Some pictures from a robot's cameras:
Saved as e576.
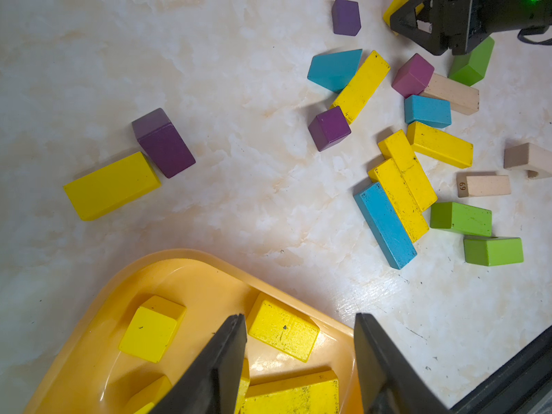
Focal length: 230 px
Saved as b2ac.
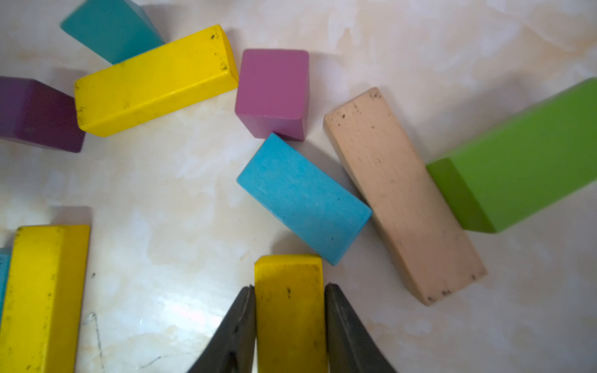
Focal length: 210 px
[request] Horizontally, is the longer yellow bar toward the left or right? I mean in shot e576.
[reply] Right.
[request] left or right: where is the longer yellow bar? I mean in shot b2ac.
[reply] Left.
